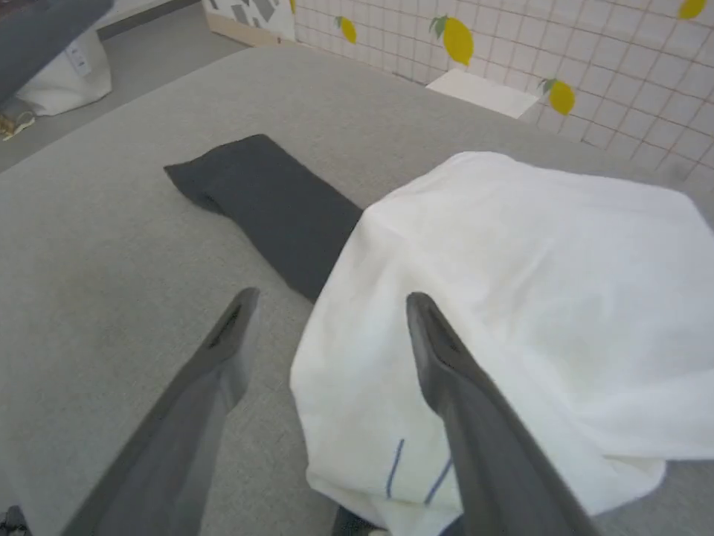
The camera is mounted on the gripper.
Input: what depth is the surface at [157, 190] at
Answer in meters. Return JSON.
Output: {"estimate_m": 0.306}
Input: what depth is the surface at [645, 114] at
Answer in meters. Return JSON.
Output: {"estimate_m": 0.718}
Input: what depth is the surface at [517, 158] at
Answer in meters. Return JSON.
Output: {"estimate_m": 0.331}
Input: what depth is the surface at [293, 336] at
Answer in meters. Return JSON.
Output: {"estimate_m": 0.221}
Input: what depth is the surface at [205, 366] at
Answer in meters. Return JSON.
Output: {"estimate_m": 0.075}
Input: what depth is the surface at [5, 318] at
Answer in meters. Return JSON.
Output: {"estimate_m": 0.239}
